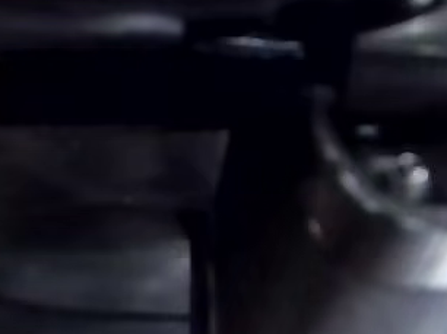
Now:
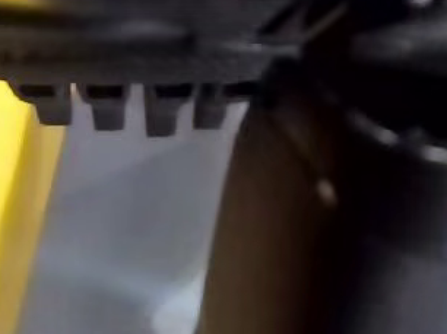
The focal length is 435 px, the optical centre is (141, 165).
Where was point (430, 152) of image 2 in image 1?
on the gripper
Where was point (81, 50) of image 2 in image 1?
on the gripper
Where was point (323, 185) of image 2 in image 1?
on the gripper
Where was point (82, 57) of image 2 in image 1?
on the gripper
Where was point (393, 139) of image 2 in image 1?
on the gripper
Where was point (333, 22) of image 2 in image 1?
on the gripper
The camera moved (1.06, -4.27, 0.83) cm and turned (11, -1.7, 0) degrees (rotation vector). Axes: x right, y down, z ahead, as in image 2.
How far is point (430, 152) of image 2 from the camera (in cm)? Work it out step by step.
Match in image 1: it moves with the camera, so can't triangulate
Depth ≈ 4.2 cm
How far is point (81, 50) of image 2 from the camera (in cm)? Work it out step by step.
Match in image 1: it moves with the camera, so can't triangulate
Depth ≈ 6.2 cm
